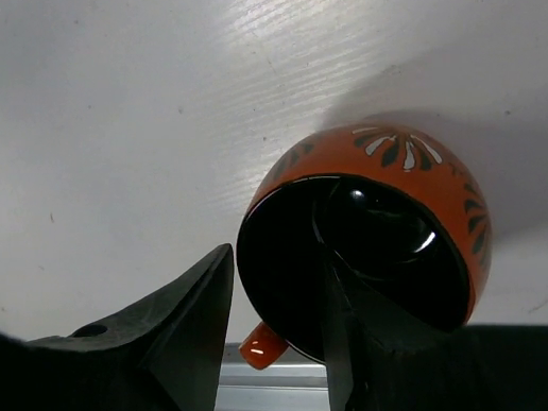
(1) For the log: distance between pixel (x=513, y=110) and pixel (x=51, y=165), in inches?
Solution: That's roughly 9.7 inches.
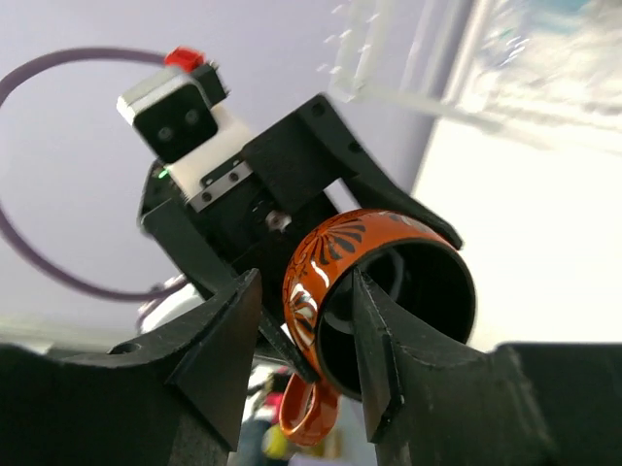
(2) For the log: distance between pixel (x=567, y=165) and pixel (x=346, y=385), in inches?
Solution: That's roughly 16.1 inches.
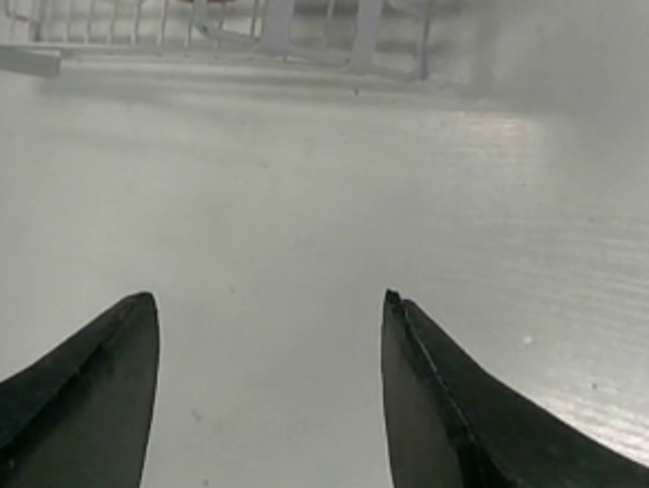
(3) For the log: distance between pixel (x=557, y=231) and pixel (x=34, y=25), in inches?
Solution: That's roughly 19.0 inches.
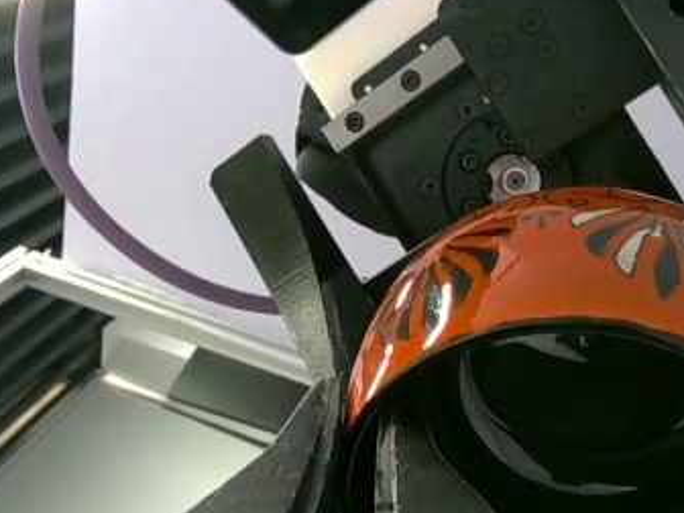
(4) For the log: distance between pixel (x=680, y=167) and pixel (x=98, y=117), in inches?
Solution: That's roughly 23.9 inches.
